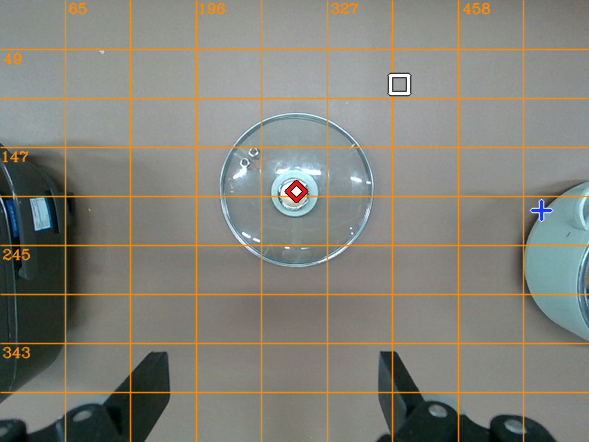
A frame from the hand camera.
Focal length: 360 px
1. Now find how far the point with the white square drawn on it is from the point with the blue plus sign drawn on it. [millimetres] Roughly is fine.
I get 299 mm.
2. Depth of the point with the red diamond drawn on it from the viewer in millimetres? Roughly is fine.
About 505 mm from the camera.
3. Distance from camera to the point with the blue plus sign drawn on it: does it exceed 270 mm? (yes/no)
Yes
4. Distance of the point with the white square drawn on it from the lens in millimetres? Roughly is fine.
Close to 537 mm.
